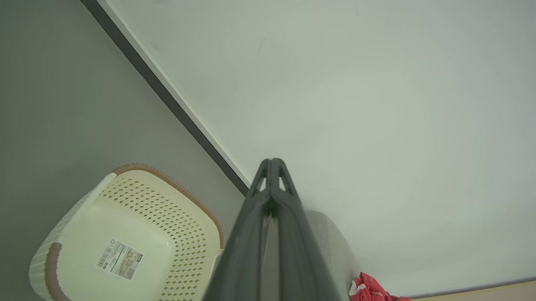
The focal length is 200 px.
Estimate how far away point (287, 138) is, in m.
0.653
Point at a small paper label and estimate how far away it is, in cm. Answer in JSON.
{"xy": [119, 258], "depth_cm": 40.1}
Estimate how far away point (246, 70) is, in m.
0.532
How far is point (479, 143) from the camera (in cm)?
59.7
